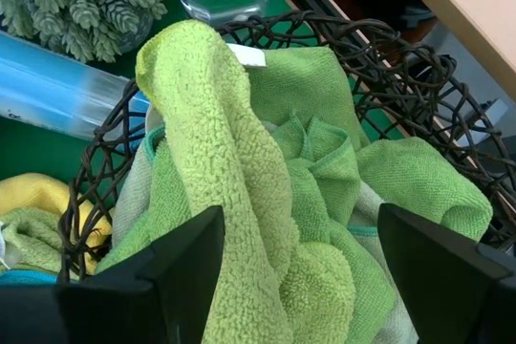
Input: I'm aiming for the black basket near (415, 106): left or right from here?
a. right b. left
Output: a. right
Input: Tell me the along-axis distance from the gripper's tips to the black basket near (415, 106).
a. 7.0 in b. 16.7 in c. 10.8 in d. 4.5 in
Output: a. 7.0 in
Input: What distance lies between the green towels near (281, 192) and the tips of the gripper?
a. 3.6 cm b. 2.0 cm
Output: a. 3.6 cm
